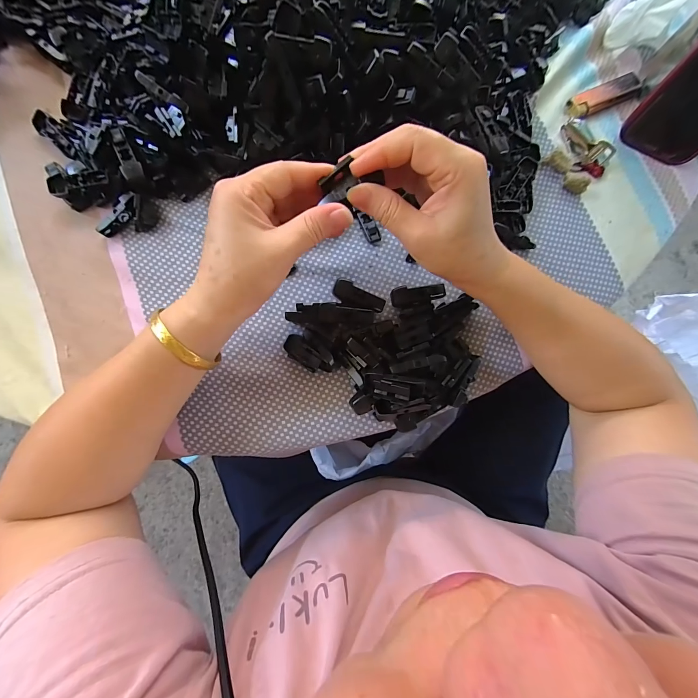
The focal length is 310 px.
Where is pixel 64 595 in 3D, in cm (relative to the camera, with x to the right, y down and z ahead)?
(-16.1, 14.0, 17.5)

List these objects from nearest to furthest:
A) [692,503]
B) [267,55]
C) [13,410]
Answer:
[692,503], [267,55], [13,410]

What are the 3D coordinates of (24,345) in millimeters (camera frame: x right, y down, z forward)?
(-279, -3, 266)

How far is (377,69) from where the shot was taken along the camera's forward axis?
9.77 inches

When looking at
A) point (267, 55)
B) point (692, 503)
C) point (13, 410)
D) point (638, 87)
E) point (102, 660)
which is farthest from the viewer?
point (638, 87)

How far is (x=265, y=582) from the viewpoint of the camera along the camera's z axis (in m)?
0.254

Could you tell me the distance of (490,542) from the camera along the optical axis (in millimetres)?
251

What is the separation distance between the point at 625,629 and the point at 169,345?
0.310 meters

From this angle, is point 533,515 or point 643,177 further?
point 533,515

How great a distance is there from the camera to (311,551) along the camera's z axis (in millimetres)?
266

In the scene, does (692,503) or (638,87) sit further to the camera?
(638,87)

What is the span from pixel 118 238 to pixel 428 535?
0.384 metres

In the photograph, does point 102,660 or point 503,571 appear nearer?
point 102,660

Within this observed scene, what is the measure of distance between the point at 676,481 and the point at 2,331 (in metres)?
0.536

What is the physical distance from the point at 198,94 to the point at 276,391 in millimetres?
256

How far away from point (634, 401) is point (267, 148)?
1.216ft

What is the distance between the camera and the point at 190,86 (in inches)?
9.84

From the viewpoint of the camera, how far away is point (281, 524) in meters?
0.458

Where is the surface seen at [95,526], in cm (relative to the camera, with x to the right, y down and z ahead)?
(-17.8, 12.5, 21.7)

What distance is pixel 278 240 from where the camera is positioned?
186 millimetres

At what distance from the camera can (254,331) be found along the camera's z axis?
27.8cm

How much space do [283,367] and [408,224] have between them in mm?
157

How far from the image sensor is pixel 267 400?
10.65 inches
